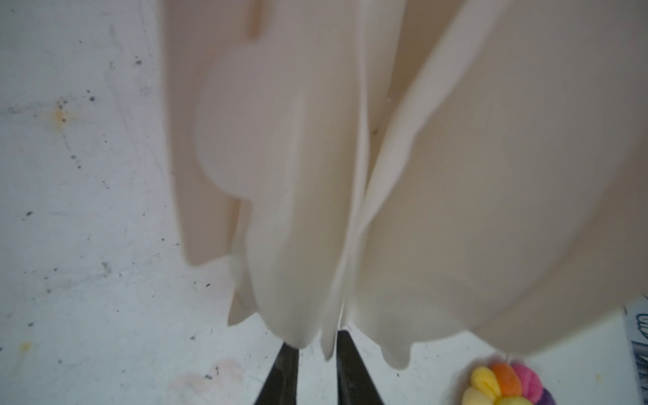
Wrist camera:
what is distance of the spot at pixel 103,273 to the camera
Tell me briefly.
=> Around 11.2 centimeters.
The spot at pixel 475,361 is how far from the camera? Tell me briefly.
=> Estimated at 14.8 centimeters.
Give an estimate of the distance between the spot at pixel 117,52 and the spot at pixel 56,234. Tell me briefly.
=> Around 8.8 centimeters, point to point.
